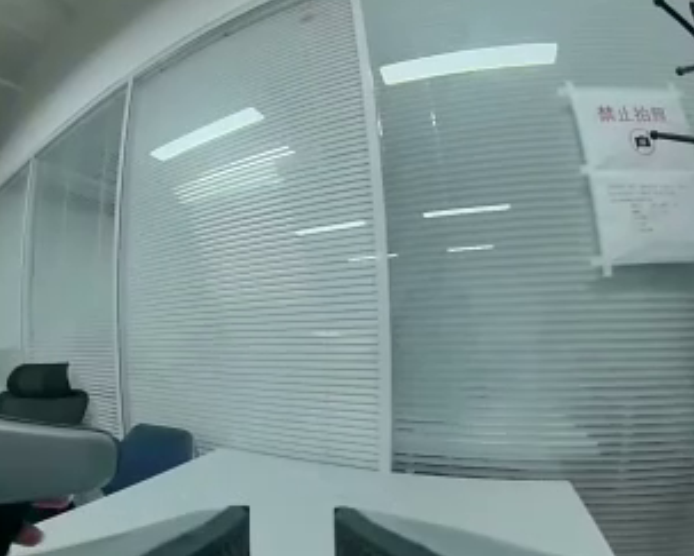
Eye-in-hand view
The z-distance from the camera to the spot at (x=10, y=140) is 199 cm.
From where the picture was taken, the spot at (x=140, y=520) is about 47 cm away.
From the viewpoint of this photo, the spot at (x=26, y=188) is 171 cm away.
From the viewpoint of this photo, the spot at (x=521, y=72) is 84 cm away.
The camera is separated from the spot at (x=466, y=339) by 81 cm.
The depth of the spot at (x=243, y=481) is 71 cm.
